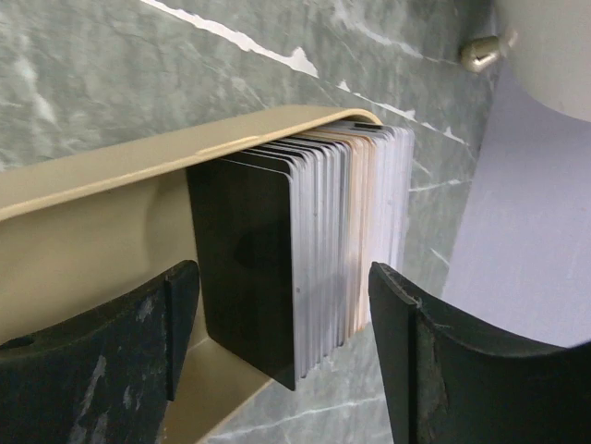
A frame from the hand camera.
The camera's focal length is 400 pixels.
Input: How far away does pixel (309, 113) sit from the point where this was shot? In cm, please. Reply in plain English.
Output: 15.4 centimeters or so.
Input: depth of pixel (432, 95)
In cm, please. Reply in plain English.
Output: Approximately 30.0 centimeters.
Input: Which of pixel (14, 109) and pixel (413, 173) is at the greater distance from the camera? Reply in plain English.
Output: Pixel (413, 173) is further.
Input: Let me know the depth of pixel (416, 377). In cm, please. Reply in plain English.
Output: I'd say 8.8 centimeters.
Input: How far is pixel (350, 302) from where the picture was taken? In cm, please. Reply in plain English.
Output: It's roughly 16.2 centimeters from the lens.
